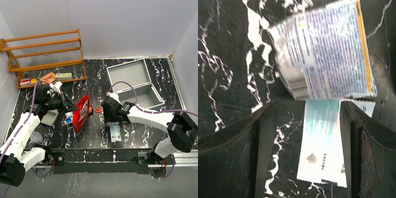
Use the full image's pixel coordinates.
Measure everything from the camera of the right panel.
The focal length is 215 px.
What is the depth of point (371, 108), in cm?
18.5
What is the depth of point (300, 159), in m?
0.214
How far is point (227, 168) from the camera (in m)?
0.061
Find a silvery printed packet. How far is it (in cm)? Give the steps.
Location: (322, 56)
Edge pixels: (276, 63), (367, 46)
Size in pixels = sqrt((367 - 276)^2 + (63 - 46)^2) = 93 px
True size ≈ 7.0 cm
Depth = focal length * true size / size in pixels = 215 * 7.0 / 93 = 16.2 cm
